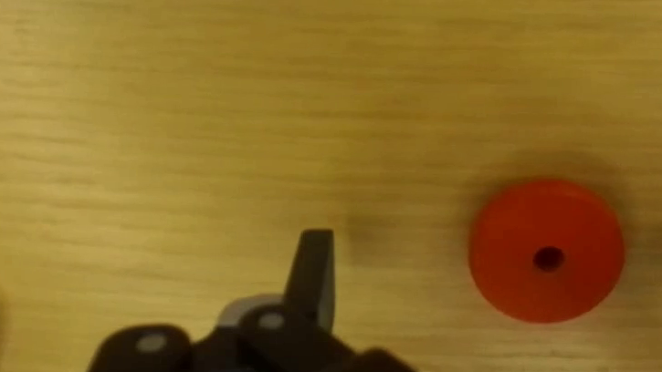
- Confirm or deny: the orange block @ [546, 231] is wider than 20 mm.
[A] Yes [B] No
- A
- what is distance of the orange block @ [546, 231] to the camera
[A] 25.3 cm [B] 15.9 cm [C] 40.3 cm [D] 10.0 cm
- B
